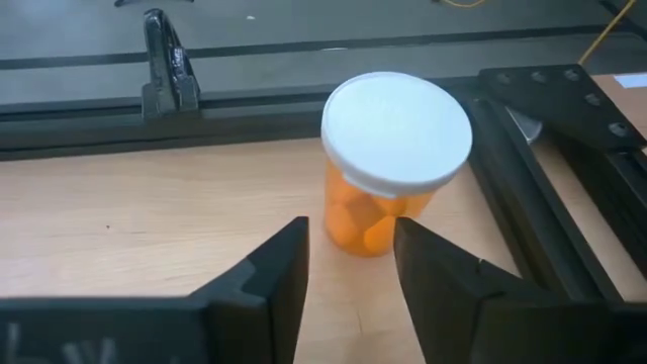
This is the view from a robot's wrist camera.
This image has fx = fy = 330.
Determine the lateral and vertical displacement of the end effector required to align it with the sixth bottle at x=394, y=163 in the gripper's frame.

1.0 centimeters right, 2.7 centimeters up

